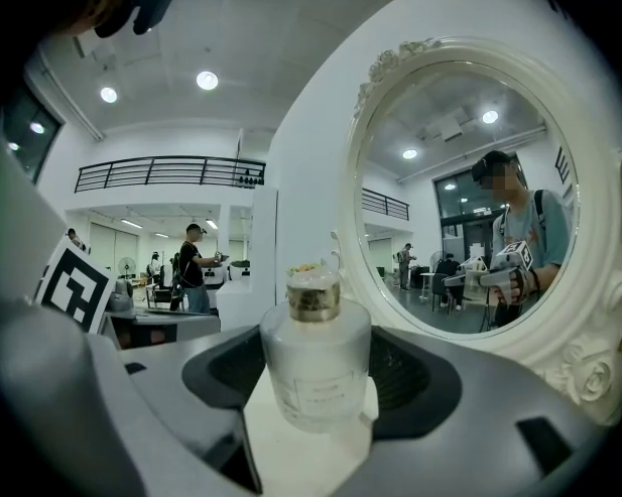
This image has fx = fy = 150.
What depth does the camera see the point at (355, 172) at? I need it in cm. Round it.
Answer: 40 centimetres
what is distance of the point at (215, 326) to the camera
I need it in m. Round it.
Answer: 0.16 metres
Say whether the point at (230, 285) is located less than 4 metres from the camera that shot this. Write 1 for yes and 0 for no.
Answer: 1
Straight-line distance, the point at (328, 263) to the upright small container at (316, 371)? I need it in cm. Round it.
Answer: 52 centimetres
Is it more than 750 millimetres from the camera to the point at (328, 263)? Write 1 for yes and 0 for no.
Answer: 0
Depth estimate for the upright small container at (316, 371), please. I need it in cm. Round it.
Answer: 6 centimetres
